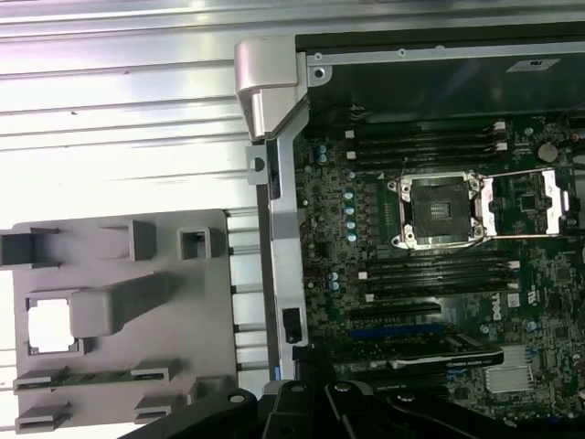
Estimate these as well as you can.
> Along the viewing direction, how far away is point (186, 119)?
Depth: 14.8 in.
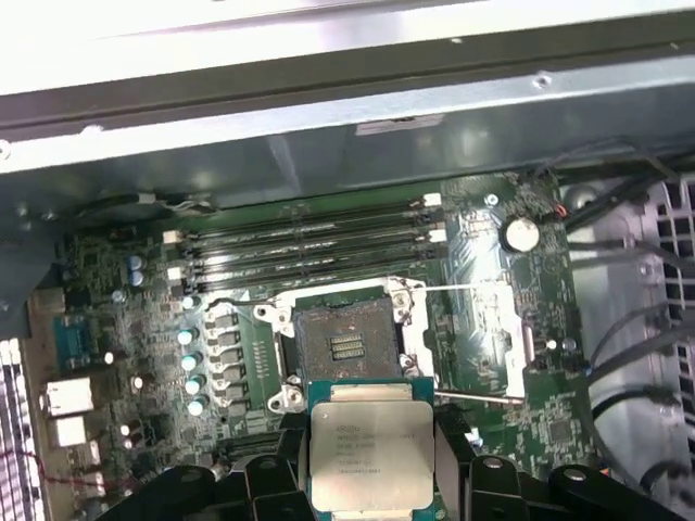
> Along the viewing direction, how far away is point (231, 279)?
Depth: 10.0 in.
